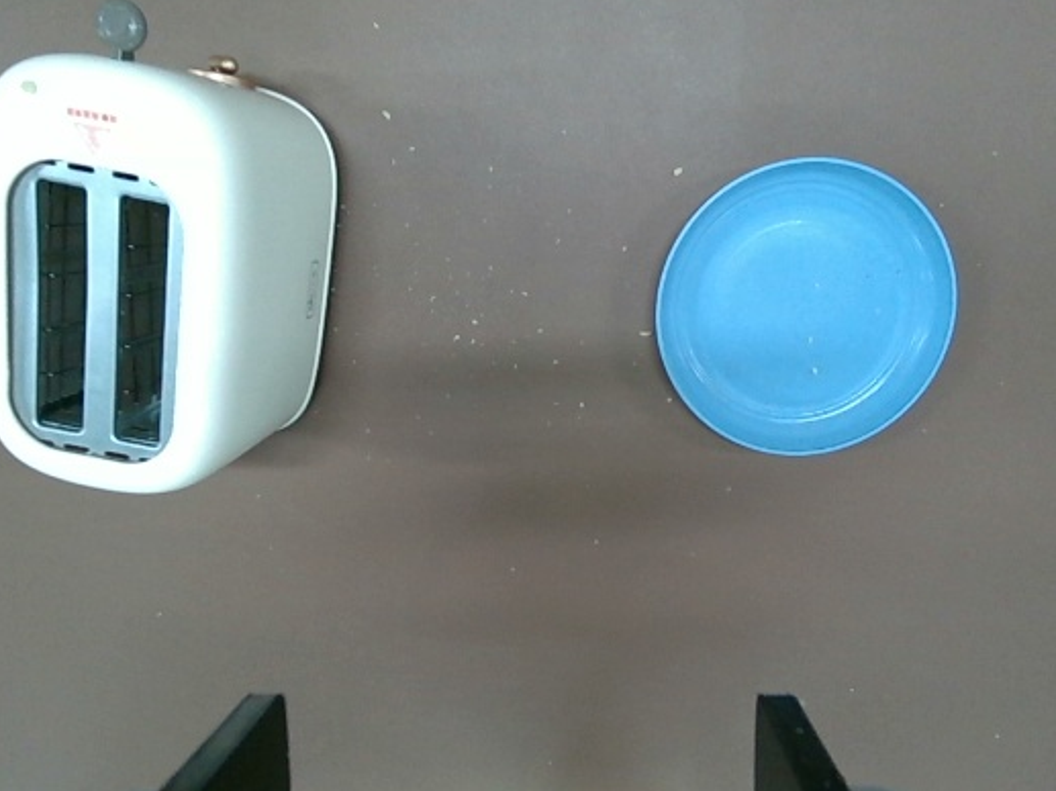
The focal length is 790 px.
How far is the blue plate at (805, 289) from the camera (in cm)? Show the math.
True size ≈ 20.0 cm
Opposite edges: (697, 415), (915, 197)
Apparent size = √((915 - 697)² + (415 - 197)²) = 308 px
Distance from the camera = focal length · true size / apparent size = 790 · 20.0 / 308 = 51.3 cm
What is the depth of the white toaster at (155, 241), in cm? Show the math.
True size ≈ 21.3 cm
Opposite edges: (148, 492), (161, 71)
Apparent size = √((161 - 148)² + (492 - 71)²) = 421 px
Distance from the camera = focal length · true size / apparent size = 790 · 21.3 / 421 = 40.0 cm
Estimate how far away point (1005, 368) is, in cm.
55.5
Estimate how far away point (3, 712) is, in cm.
66.2
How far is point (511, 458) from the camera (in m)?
0.586
